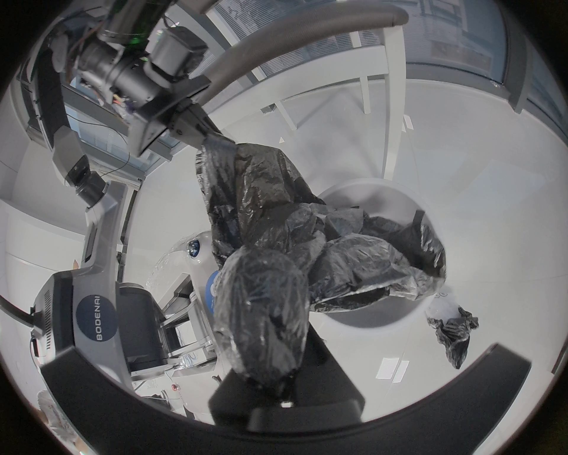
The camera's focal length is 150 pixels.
From where the picture was taken, the spot at pixel [294, 154] is about 61.3 cm away.
The 3D distance between the spot at pixel [153, 277] and the spot at pixel [185, 165] comes to 107.9 cm.
The picture puts the spot at pixel [198, 111] at a depth of 11.5 cm.
Of the two, the spot at pixel [153, 277] and the spot at pixel [185, 165], the farther is the spot at pixel [185, 165].
Relative to the camera, the spot at pixel [354, 94] sits at a depth of 54.7 cm.
The camera sees the spot at pixel [271, 141] at a depth of 70.1 cm.
Between the spot at pixel [229, 179] and the spot at pixel [354, 94], the distance is 82.0 cm.
In camera coordinates, the spot at pixel [229, 179] has a depth of 13.2 cm.
